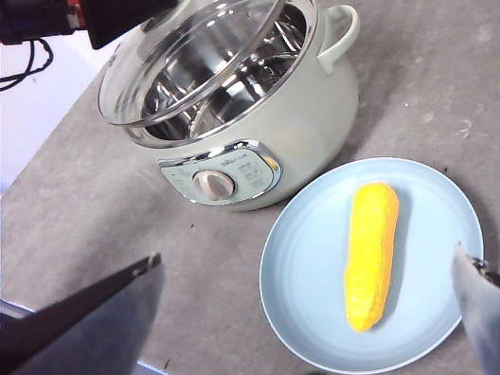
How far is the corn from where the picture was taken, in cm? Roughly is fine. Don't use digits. Thirty-five centimetres.
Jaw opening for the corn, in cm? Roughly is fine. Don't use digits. Four centimetres.
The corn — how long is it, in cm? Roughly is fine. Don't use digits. Thirteen centimetres.
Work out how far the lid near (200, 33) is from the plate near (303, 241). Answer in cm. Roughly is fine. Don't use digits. Twenty-eight centimetres.
